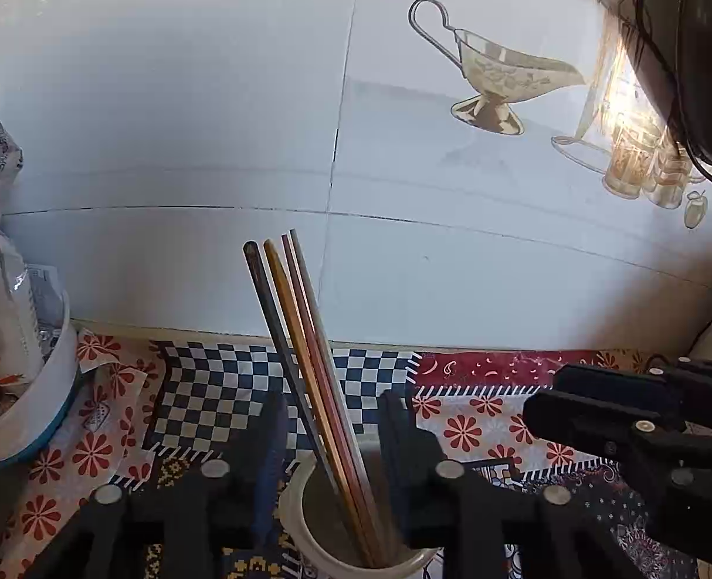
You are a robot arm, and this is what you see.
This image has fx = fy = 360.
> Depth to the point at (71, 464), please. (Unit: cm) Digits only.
19.6
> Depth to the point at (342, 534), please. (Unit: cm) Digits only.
19.0
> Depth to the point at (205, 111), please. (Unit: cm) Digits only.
19.8
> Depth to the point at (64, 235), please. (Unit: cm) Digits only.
23.5
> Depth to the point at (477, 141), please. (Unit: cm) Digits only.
22.3
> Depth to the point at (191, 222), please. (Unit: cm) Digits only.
24.6
